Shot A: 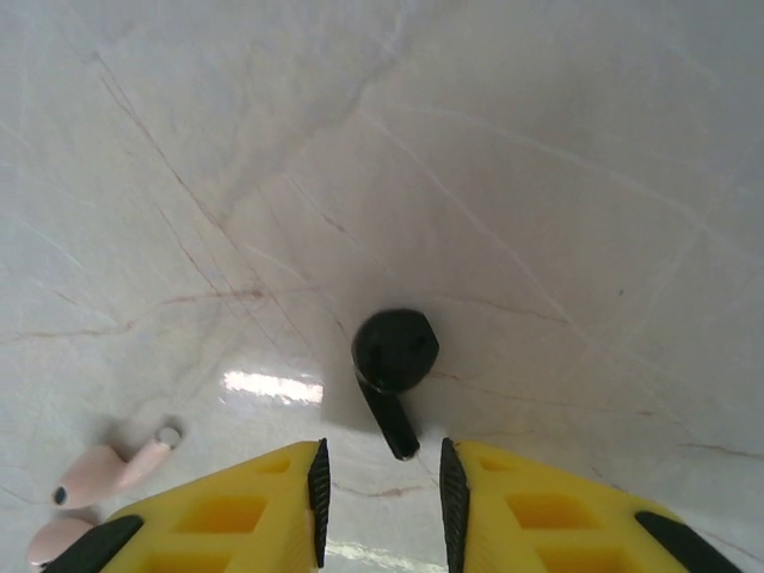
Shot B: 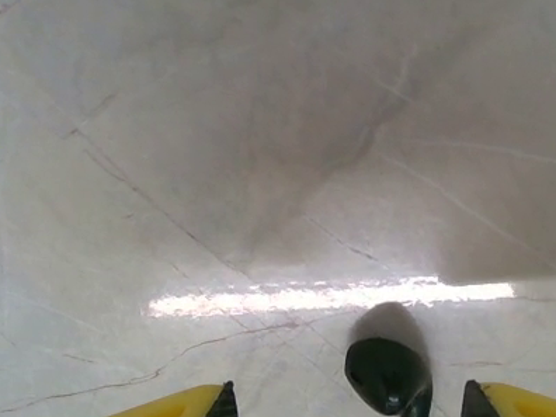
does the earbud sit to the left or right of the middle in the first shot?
Left.

